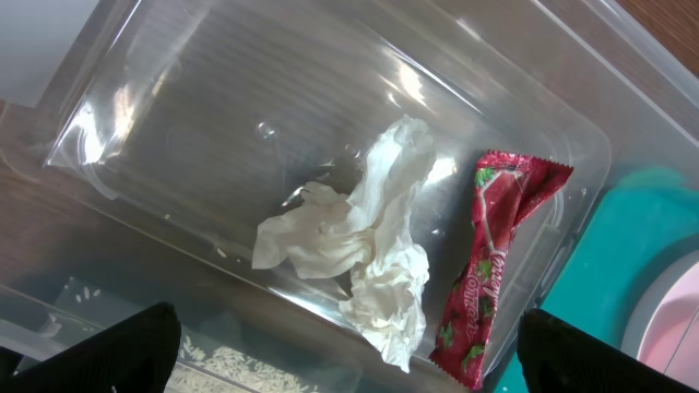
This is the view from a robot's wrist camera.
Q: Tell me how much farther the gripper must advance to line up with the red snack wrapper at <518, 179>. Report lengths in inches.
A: roughly 5.1 in
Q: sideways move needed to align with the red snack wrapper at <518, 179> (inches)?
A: 4.1 in to the right
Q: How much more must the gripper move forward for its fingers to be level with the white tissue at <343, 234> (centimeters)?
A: roughly 7.1 cm
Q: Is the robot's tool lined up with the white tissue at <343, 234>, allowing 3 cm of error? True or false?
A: true
